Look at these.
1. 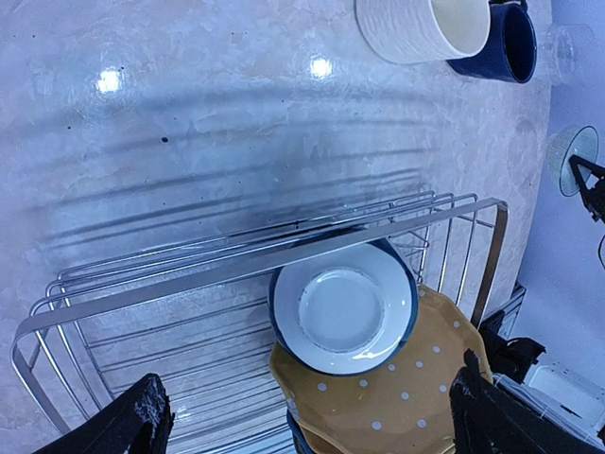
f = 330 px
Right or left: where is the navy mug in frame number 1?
right

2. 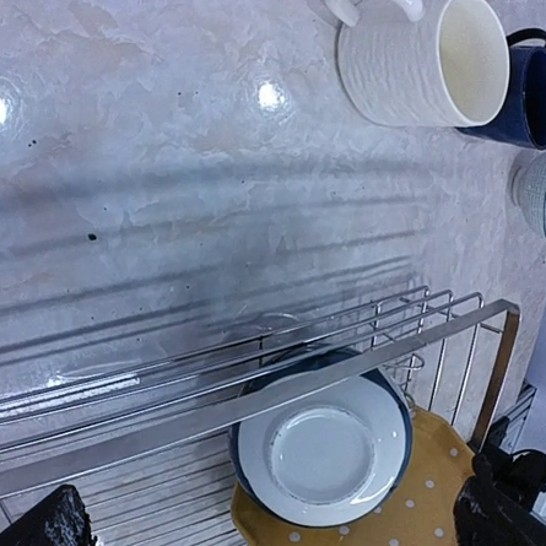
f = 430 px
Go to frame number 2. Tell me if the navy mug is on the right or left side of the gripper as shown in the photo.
right

